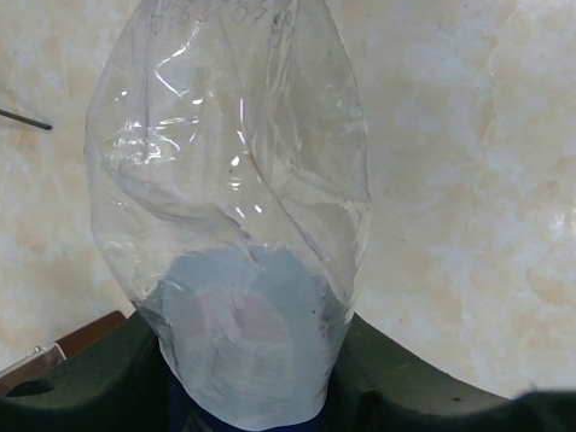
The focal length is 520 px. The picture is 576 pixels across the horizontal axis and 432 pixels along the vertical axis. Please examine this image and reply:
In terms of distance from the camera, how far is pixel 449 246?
31.1cm

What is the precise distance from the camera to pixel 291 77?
0.085 m

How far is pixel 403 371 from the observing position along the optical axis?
0.279 feet

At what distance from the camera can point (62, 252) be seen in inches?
17.47

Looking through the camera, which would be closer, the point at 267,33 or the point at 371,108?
the point at 267,33

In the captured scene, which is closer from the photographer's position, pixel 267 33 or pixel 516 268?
pixel 267 33

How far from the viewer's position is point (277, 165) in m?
0.082

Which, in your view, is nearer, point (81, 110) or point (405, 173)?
point (405, 173)

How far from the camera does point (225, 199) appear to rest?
8.0cm

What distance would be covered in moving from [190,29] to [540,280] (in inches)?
10.53

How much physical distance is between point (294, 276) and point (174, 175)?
0.024 metres

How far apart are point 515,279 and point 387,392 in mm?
250

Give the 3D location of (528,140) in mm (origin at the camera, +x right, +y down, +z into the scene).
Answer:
(128, -40, 291)

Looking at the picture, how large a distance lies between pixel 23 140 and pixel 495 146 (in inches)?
15.34

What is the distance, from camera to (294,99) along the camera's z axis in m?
0.085

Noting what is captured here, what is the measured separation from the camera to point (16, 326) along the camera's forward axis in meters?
0.476

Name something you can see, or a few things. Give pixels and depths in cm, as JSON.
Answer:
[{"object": "labelled bottle", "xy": [233, 174], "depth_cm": 8.0}]

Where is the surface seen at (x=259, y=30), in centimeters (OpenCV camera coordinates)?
(-0.5, -3.0, 8.3)
